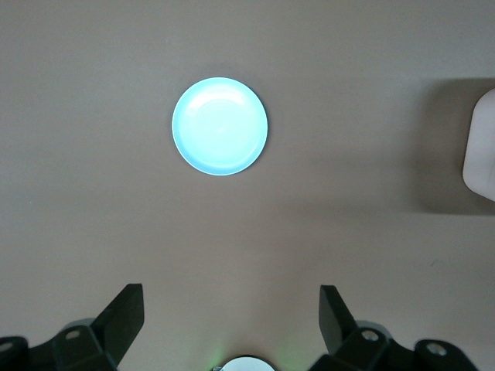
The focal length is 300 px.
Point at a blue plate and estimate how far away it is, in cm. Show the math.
Pixel: (219, 120)
Endpoints: (219, 77), (219, 175)
Size in the image = 175 - 77 = 98 px
Physical size ≈ 18.4 cm
Distance from the camera = focal length · physical size / size in the image = 300 · 18.4 / 98 = 56.3 cm
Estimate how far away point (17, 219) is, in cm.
67.2
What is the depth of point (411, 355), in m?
0.101
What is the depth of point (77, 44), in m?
0.575
